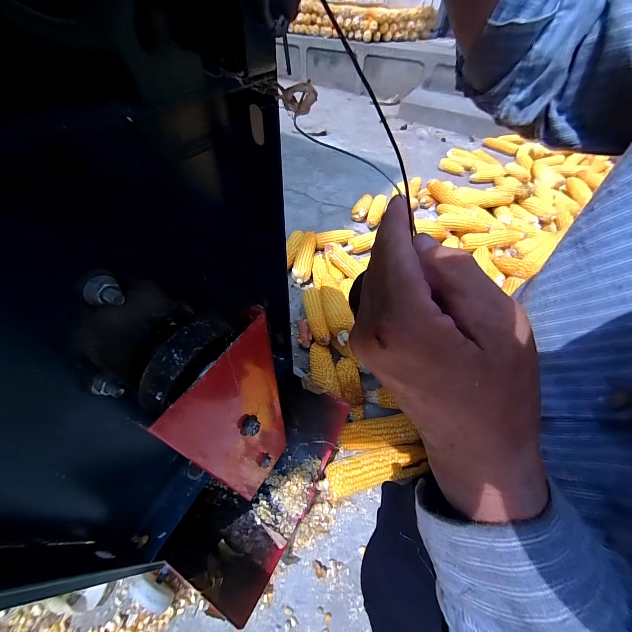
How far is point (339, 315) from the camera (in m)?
0.628
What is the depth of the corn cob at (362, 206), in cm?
109.7
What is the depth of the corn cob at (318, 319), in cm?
69.5
